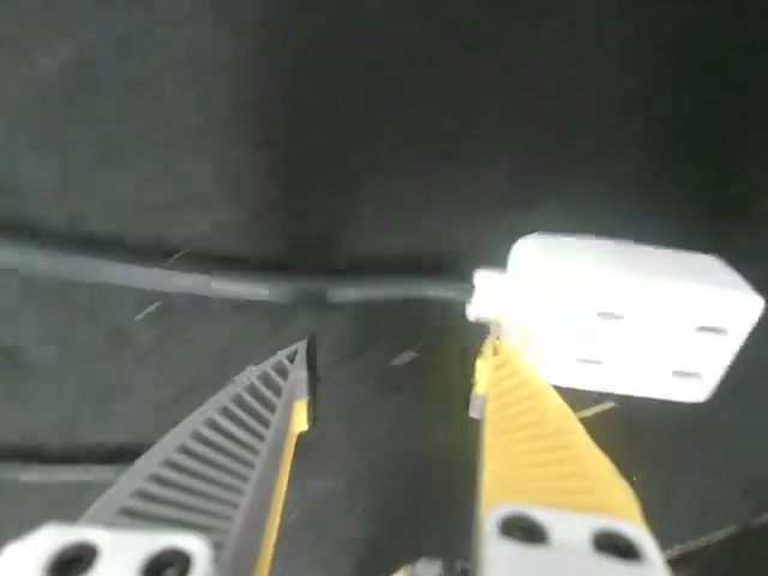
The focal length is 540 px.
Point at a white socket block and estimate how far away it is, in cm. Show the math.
Position in the image: (617, 317)
Endpoints: (603, 392), (624, 241)
Apparent size = sqrt((624 - 603)**2 + (392 - 241)**2) = 152 px
Real size ~ 3.6 cm
Distance from the camera = focal length * real size / apparent size = 540 * 3.6 / 152 = 12.8 cm
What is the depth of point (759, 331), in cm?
14.2
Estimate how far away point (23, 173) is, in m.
0.118
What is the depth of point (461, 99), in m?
0.113
